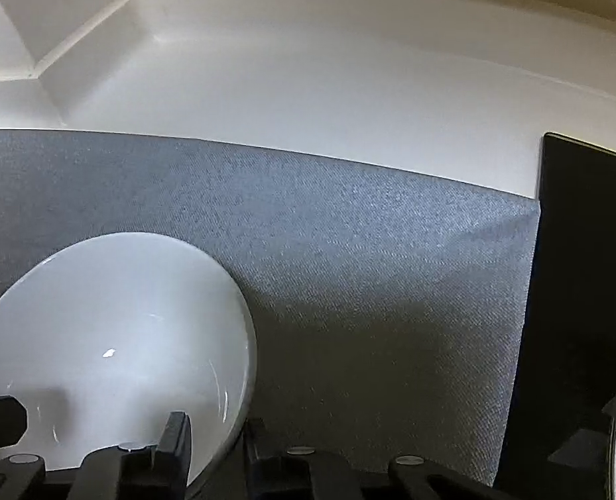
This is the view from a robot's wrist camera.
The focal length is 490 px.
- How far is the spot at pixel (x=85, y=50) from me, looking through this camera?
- 14.9 in
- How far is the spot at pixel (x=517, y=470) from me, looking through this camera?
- 6.8 in
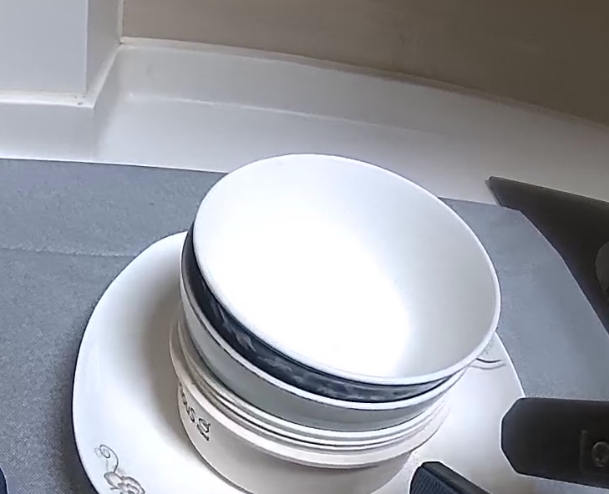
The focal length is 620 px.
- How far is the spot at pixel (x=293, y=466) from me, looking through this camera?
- 8.9 in
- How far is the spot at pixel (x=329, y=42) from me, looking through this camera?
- 23.6 in
